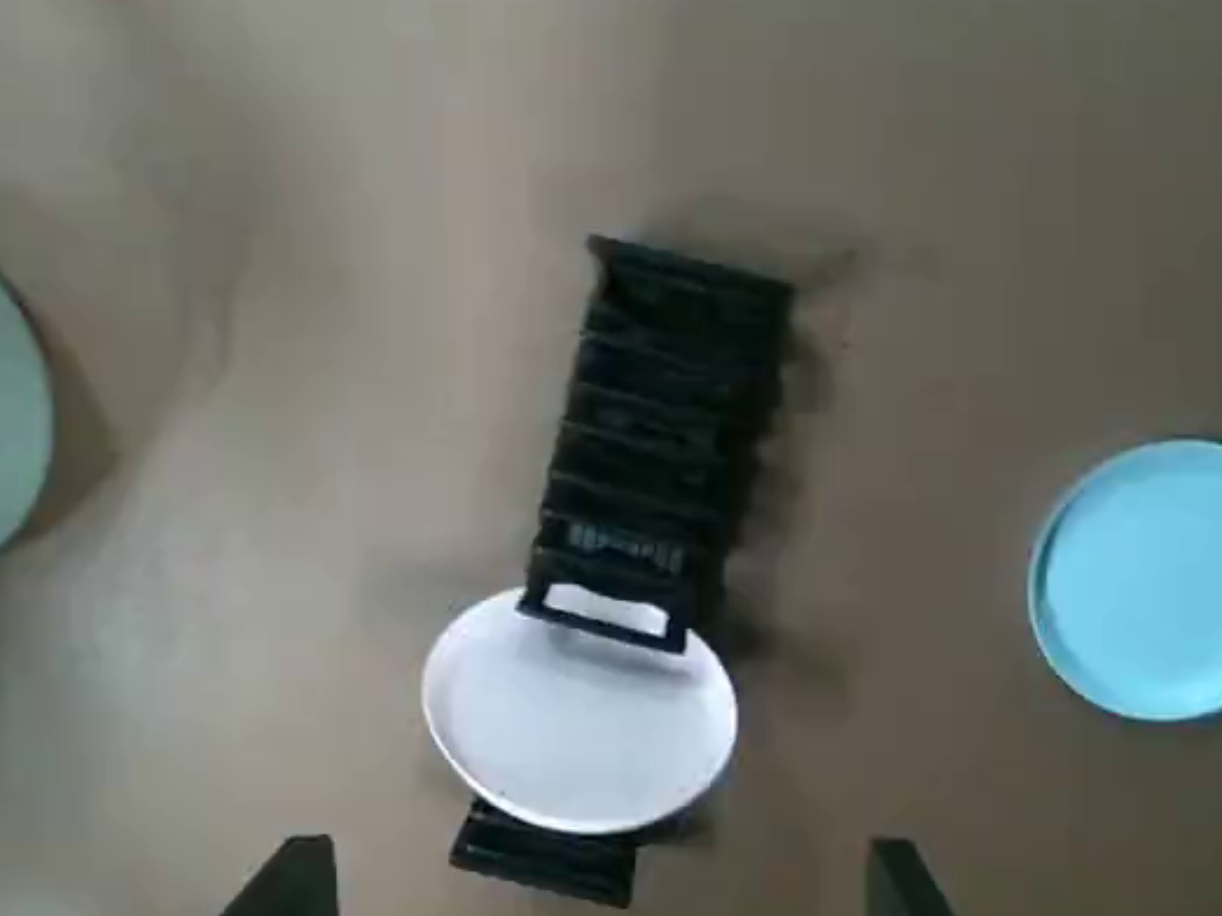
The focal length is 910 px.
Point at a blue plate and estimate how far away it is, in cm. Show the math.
Pixel: (1176, 576)
Opposite edges: (1176, 440), (1176, 720)
Size in pixels = 720 - 440 = 280 px
True size ≈ 18.8 cm
Distance = focal length × true size / size in pixels = 910 × 18.8 / 280 = 61.1 cm
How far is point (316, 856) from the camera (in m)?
0.136
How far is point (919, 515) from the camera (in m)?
0.601
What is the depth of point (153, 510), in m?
0.625
